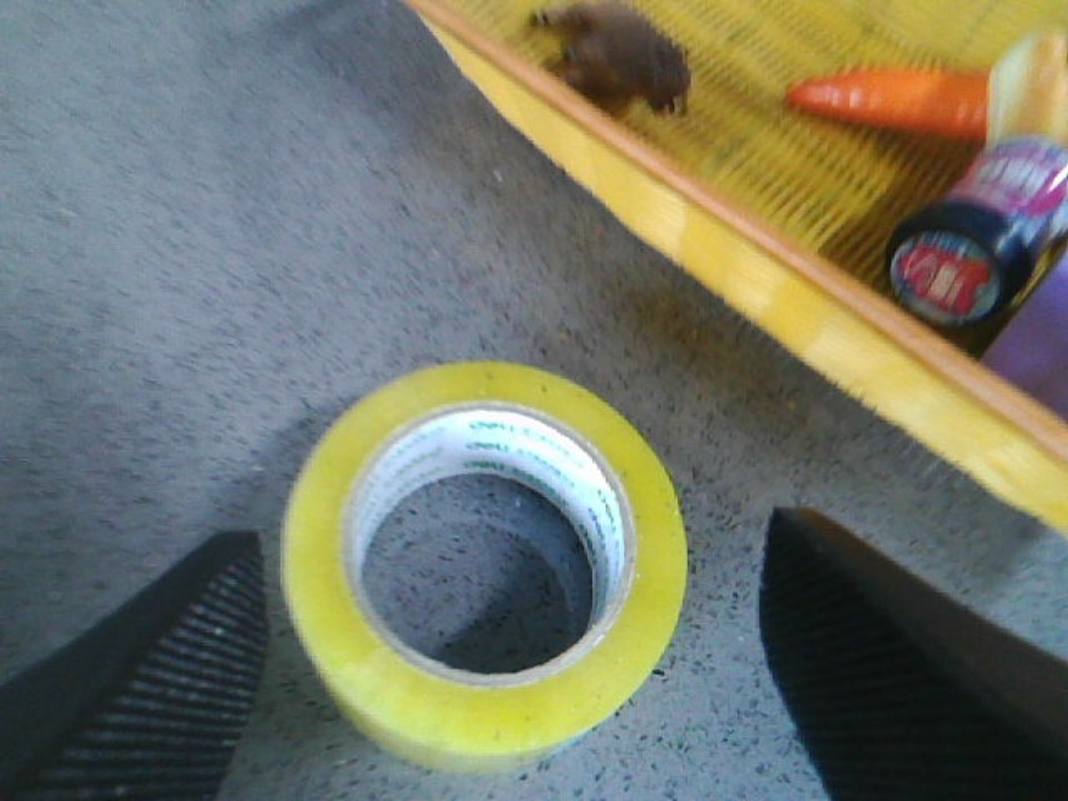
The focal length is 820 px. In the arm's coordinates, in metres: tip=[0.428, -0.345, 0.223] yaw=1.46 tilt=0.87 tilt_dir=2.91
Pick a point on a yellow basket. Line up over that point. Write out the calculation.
Yellow basket: at (773, 201)
Going straight down, the gripper lands at: (462, 688)
Error right in the image ≈ 0.127 m
Error up in the image ≈ 0.208 m
Image right, in the arm's axes = (cos(yaw), sin(yaw)) = (cos(1.46), sin(1.46)) = (0.111, 0.994)
Image up, in the arm's axes = (-sin(yaw), cos(yaw)) = (-0.994, 0.111)
Move = error right · image right + error up · image up = 0.127 · (0.111, 0.994) + 0.208 · (-0.994, 0.111) = (-0.193, 0.149) m
Goal = tip + move = (0.428, -0.345) + (-0.193, 0.149) = (0.235, -0.196) m
Length of the move = √((-0.193)² + 0.149²) = 0.244 m
Lined up to begin with (within 0.02 m)? 0.244 ≥ 0.02, so no
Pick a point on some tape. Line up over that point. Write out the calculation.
Tape: at (528, 426)
Going straight down, the gripper lands at: (462, 688)
Error right in the image ≈ 0.017 m
Error up in the image ≈ 0.076 m
Image right, in the arm's axes = (cos(yaw), sin(yaw)) = (cos(1.46), sin(1.46)) = (0.111, 0.994)
Image up, in the arm's axes = (-sin(yaw), cos(yaw)) = (-0.994, 0.111)
Move = error right · image right + error up · image up = 0.017 · (0.111, 0.994) + 0.076 · (-0.994, 0.111) = (-0.074, 0.025) m
Goal = tip + move = (0.428, -0.345) + (-0.074, 0.025) = (0.354, -0.320) m
Length of the move = √((-0.074)² + 0.025²) = 0.078 m
Lined up to begin with (within 0.02 m)? 0.078 ≥ 0.02, so no
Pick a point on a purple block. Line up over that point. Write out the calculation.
Purple block: at (1028, 351)
Going straight down, the gripper lands at: (462, 688)
Error right in the image ≈ 0.176 m
Error up in the image ≈ 0.109 m
Image right, in the arm's axes = (cos(yaw), sin(yaw)) = (cos(1.46), sin(1.46)) = (0.111, 0.994)
Image up, in the arm's axes = (-sin(yaw), cos(yaw)) = (-0.994, 0.111)
Move = error right · image right + error up · image up = 0.176 · (0.111, 0.994) + 0.109 · (-0.994, 0.111) = (-0.089, 0.187) m
Goal = tip + move = (0.428, -0.345) + (-0.089, 0.187) = (0.339, -0.158) m
Length of the move = √((-0.089)² + 0.187²) = 0.207 m
Lined up to begin with (within 0.02 m)? 0.207 ≥ 0.02, so no
